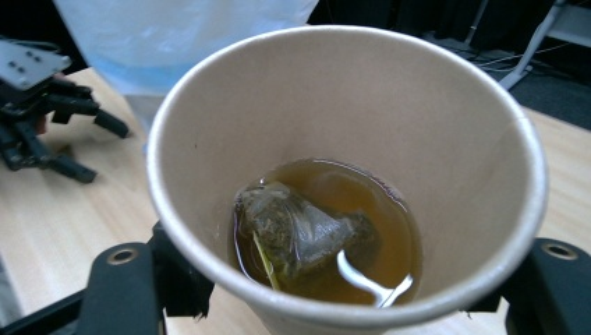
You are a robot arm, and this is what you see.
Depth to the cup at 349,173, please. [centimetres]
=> 13.6
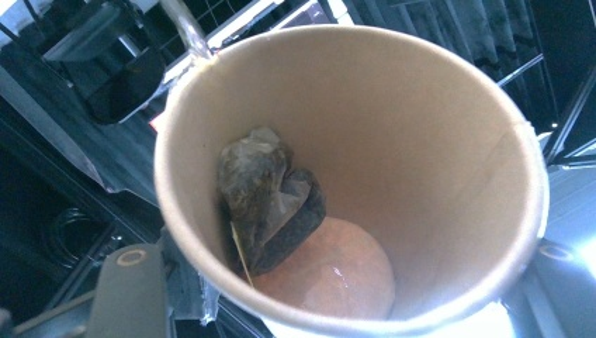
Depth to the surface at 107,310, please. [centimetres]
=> 5.4
